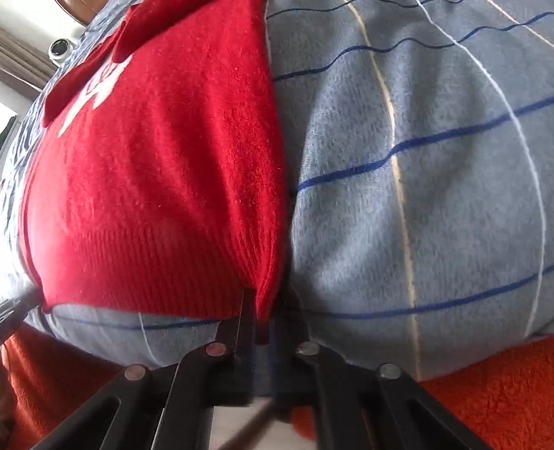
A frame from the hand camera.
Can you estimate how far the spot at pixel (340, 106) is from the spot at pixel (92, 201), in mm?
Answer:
around 136 mm
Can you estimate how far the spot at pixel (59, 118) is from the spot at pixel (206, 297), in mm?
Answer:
around 328 mm
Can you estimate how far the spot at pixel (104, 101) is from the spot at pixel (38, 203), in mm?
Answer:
around 123 mm
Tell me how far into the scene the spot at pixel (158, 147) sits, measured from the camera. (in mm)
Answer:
around 110 mm
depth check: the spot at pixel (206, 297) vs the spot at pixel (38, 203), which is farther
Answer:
the spot at pixel (38, 203)
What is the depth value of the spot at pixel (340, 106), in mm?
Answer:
around 81 mm
